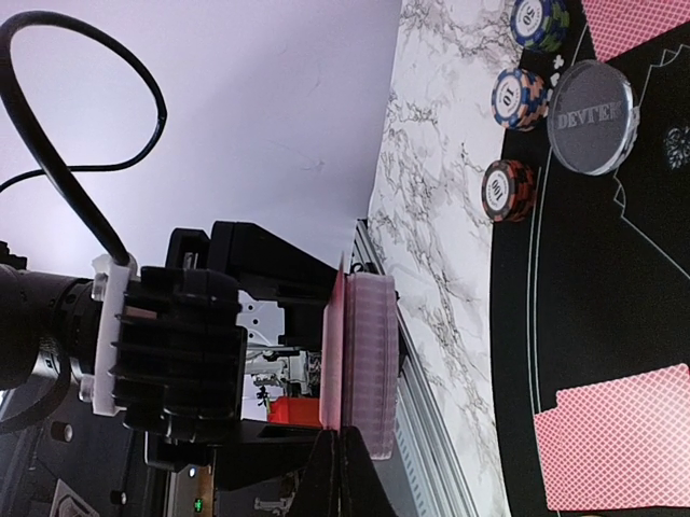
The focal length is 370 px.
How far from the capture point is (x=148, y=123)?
1.746 ft

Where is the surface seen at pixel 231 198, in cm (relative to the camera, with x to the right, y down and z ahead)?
(-18.7, -10.2, 64.1)

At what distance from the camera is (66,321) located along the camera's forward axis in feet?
0.44

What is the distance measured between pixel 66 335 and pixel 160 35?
1.664 ft

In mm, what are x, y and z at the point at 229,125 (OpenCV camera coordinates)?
(-173, -211, 559)

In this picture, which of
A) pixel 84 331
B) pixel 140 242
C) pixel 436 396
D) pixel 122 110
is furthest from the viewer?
pixel 140 242

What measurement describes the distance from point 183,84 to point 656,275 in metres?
0.60

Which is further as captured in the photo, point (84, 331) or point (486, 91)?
point (486, 91)

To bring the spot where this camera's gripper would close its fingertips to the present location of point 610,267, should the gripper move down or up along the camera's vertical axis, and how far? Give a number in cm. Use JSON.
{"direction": "up", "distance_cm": 4.6}

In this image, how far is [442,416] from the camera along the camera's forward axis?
1.054 ft

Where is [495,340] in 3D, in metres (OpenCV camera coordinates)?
(0.115, 0.061, 0.247)

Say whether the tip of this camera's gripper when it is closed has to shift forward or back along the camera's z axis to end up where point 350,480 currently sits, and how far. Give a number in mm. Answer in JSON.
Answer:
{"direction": "back", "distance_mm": 27}

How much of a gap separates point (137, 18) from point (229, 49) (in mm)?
158

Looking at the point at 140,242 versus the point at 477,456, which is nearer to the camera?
the point at 477,456

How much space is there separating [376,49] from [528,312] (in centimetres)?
46.7

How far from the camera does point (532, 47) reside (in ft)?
0.58

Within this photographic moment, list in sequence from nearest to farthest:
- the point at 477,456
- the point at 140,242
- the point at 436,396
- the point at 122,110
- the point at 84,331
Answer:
the point at 84,331 → the point at 477,456 → the point at 436,396 → the point at 122,110 → the point at 140,242

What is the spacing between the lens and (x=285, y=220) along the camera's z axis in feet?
2.24

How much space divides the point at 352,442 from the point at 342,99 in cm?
56.0

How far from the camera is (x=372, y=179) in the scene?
25.79 inches

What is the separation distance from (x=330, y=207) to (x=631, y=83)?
0.58 meters

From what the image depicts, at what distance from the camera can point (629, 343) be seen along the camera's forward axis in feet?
0.43

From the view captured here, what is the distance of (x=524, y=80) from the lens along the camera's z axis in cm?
18.5

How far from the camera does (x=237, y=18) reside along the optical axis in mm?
457

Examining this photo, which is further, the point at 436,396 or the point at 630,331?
the point at 436,396

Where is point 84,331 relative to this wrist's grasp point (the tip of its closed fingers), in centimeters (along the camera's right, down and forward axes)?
(-10.8, -2.0, 3.8)

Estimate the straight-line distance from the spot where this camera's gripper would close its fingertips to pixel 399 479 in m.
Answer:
0.41
